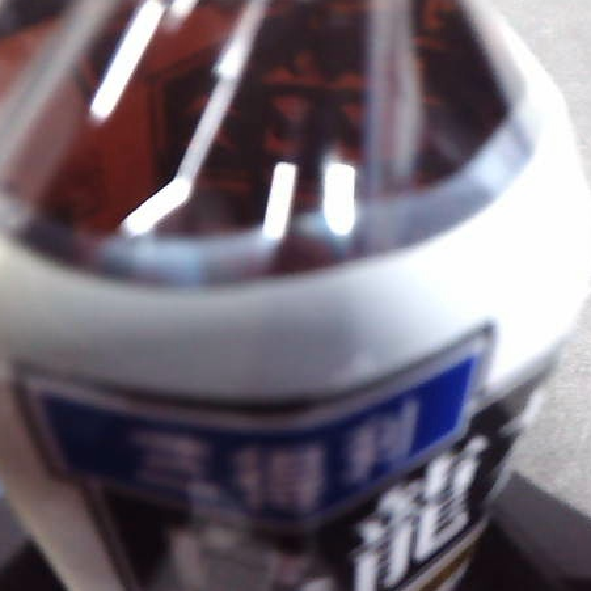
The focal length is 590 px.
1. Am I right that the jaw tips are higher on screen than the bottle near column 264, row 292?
no
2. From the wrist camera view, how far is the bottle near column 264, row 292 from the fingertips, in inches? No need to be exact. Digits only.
1
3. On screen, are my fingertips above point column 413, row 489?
yes
